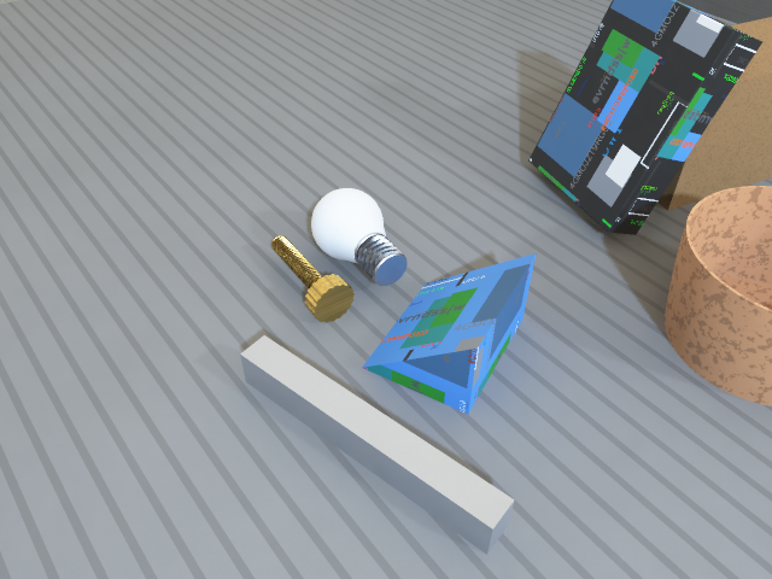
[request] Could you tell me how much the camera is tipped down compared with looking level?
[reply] 43°.
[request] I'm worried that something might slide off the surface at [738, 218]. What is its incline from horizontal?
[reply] 85°.
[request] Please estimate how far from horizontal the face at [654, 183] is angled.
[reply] 90°.
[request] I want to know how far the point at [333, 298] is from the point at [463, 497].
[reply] 101 millimetres.
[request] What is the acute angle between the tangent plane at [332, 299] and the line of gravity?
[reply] 0°.
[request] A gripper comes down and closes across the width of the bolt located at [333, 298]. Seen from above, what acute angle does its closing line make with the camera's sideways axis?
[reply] 35°.
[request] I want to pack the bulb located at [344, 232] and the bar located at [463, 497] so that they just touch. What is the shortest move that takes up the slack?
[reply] 51 millimetres.
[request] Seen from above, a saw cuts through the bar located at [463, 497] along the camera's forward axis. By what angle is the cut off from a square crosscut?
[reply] 39°.
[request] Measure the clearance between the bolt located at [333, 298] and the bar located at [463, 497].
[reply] 25 millimetres.
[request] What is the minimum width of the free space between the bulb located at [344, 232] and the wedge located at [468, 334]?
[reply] 11 millimetres.
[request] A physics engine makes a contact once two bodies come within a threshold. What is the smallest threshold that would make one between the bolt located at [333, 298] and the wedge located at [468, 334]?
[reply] 20 millimetres.
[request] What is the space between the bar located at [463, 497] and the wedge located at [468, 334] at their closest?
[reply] 21 millimetres.
